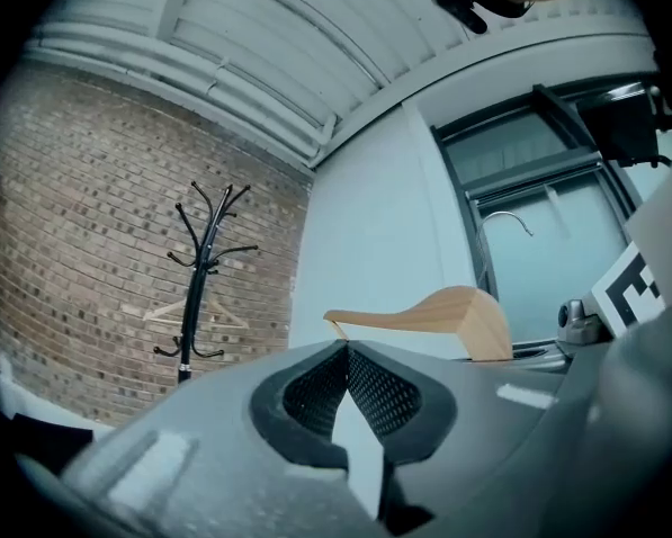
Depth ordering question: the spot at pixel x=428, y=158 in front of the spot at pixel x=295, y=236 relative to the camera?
yes
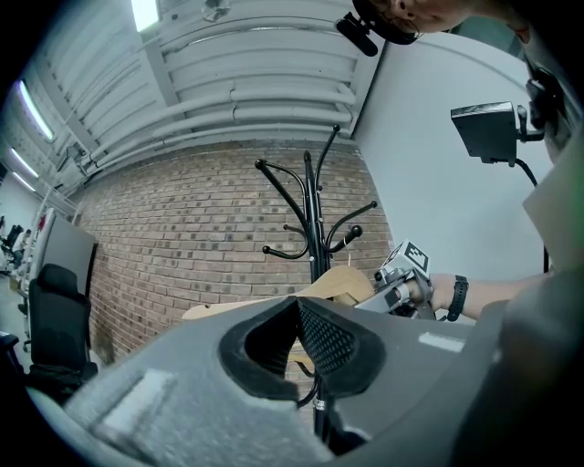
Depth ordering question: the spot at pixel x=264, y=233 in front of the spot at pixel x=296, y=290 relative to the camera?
no
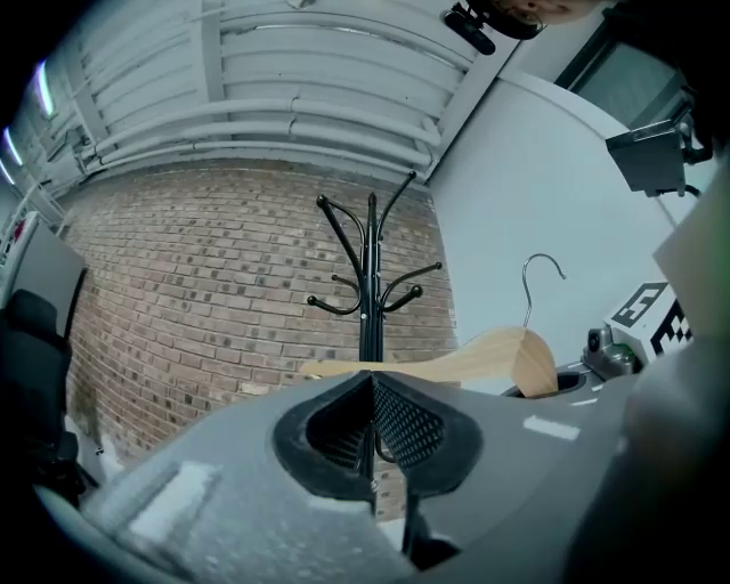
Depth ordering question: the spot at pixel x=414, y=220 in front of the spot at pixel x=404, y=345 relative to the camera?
no
